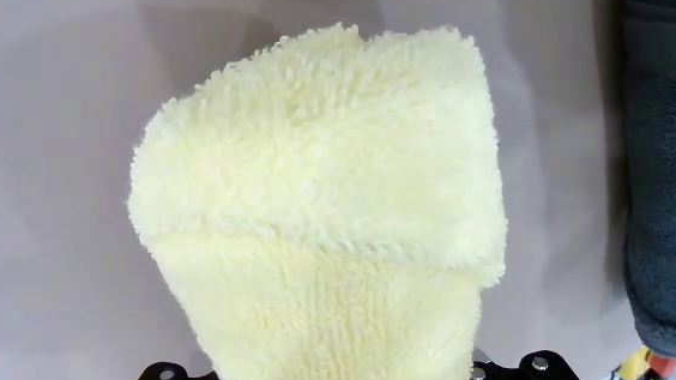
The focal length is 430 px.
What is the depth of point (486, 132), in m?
0.08
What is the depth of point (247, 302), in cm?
8.0
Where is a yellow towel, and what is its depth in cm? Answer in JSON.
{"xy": [315, 204], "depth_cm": 7.2}
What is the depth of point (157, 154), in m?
0.08
